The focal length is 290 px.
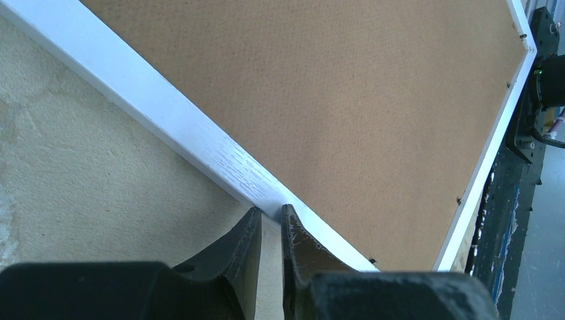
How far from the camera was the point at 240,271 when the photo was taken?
2.80 inches

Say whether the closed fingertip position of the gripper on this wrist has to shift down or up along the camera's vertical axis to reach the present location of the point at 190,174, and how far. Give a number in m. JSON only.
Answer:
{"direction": "up", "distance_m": 0.019}

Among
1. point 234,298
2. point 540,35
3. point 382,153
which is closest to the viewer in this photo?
point 234,298

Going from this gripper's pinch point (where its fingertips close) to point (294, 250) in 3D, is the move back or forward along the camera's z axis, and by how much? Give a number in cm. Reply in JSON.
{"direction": "back", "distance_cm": 6.2}

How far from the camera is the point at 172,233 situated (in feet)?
0.479

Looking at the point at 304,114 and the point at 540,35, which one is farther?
the point at 540,35

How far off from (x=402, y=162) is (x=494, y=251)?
0.709 ft

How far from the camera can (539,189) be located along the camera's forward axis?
15.72 inches

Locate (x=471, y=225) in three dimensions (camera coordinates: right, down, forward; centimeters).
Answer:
(20.4, 6.9, 31.3)

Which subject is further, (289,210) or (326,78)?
(326,78)

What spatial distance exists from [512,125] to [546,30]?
151 mm

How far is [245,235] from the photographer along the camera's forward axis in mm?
99

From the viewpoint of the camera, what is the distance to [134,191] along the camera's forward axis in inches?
5.36

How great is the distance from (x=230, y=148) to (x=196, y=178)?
0.080ft

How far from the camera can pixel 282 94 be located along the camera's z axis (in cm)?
16.8

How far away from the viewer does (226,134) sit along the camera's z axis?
0.482 feet

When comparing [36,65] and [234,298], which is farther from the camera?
[36,65]

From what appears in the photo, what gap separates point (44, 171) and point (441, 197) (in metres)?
0.286

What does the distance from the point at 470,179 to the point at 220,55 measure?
276mm

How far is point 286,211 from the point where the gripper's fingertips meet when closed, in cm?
1.9

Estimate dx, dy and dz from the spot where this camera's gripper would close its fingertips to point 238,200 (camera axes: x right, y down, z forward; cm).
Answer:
(-2.0, -0.4, 1.5)

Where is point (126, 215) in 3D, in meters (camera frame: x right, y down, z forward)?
(-0.076, 0.025, 0.134)

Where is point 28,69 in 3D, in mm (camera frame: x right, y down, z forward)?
(-104, -37, 114)

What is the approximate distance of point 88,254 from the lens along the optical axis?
0.127 meters

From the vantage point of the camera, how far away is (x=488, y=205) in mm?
330

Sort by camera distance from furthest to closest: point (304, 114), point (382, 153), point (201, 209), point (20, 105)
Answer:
1. point (382, 153)
2. point (304, 114)
3. point (201, 209)
4. point (20, 105)

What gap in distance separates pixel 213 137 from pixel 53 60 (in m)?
0.072
